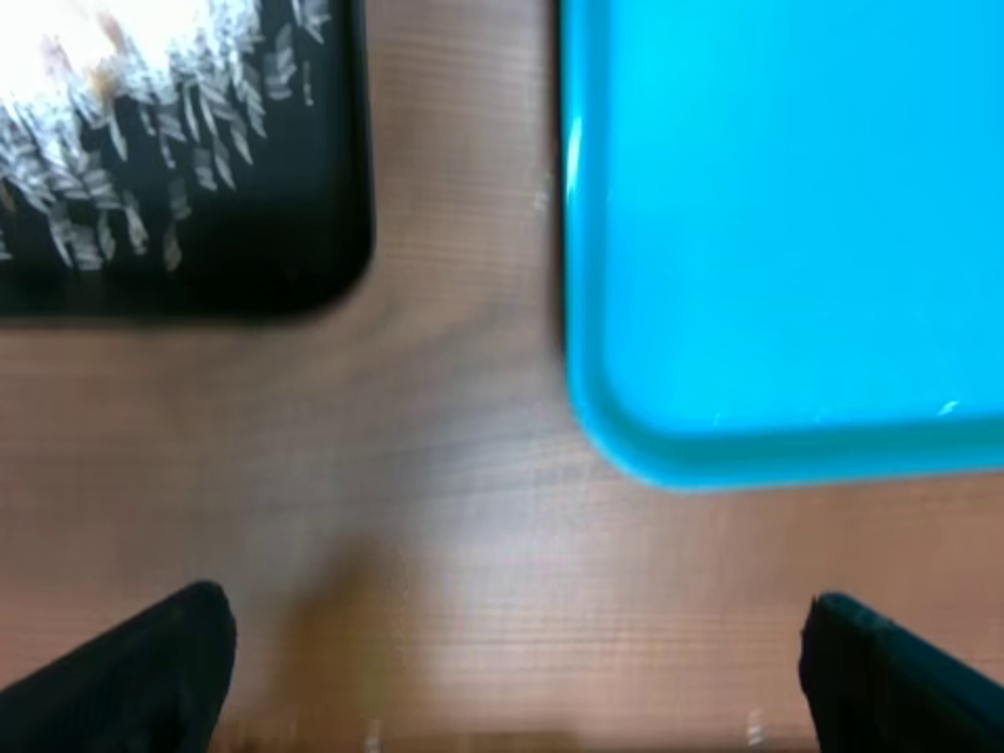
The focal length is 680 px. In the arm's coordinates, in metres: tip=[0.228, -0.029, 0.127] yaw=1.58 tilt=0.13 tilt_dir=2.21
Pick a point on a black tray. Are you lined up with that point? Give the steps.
Black tray: pixel (279, 237)
Where the gripper would land: (475, 323)
Offset right in the picture ≈ -0.059 m
Offset up in the picture ≈ 0.030 m
Picture right, in the arm's axes = (cos(yaw), sin(yaw)) = (cos(1.58), sin(1.58)) = (-0.009, 1.000)
Picture up, in the arm's axes = (-sin(yaw), cos(yaw)) = (-1.000, -0.009)
Move = offset right × picture right + offset up × picture up = -0.059 × (-0.009, 1.000) + 0.030 × (-1.000, -0.009) = (-0.029, -0.059) m
New position = tip + move = (0.228, -0.029) + (-0.029, -0.059) = (0.199, -0.088) m
Length of the move = √((-0.029)² + (-0.059)²) = 0.066 m
Lined up (within 0.02 m)? 0.066 ≥ 0.02, so no
